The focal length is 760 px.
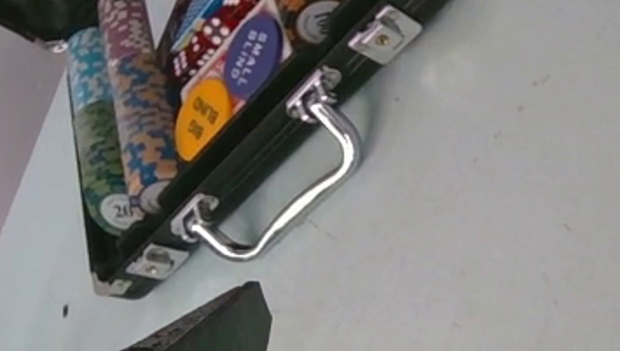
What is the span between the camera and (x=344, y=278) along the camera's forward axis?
1.222 feet

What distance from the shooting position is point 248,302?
0.140 metres

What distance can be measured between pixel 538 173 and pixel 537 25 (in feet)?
0.222

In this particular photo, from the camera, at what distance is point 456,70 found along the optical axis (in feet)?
1.142

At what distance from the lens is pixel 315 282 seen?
38.8 cm

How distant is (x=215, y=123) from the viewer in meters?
0.436

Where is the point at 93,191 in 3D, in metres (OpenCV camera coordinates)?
(-0.126, 0.010, 0.494)

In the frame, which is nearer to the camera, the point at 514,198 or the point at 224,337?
the point at 224,337

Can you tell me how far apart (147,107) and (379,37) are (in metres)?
0.177

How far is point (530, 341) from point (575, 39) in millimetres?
126

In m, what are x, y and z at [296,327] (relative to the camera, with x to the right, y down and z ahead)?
(-0.006, 0.077, 0.391)

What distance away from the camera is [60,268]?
2.012 ft

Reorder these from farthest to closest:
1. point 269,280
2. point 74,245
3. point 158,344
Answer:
point 74,245, point 269,280, point 158,344

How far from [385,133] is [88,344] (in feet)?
0.967

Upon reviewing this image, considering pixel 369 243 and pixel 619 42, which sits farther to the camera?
pixel 369 243

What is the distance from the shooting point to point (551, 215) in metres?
0.289

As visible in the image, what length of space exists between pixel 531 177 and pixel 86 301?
0.372 m

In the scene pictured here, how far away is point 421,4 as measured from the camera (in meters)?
0.352

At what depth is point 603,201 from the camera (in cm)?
27.2

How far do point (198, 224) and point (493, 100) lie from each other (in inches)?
7.08

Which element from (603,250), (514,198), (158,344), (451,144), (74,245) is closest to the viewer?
(158,344)

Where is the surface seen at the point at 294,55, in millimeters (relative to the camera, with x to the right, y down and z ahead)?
(-6, -58, 376)

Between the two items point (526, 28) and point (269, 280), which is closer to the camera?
point (526, 28)
